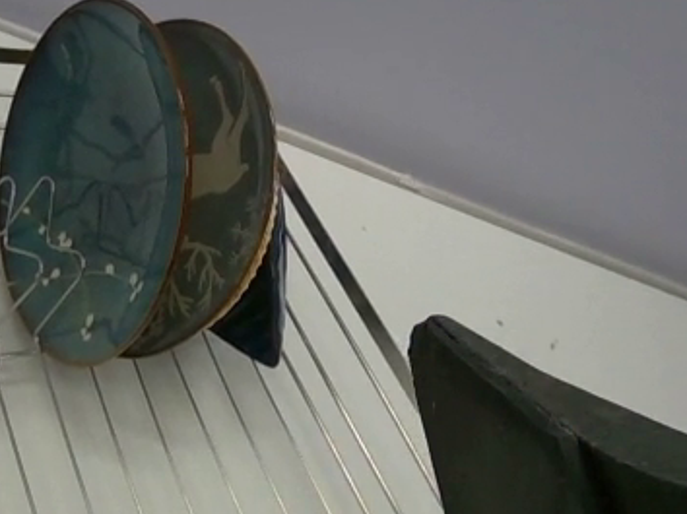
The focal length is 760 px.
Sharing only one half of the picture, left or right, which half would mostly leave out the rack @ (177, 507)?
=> right
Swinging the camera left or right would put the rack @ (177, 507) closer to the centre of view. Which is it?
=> left
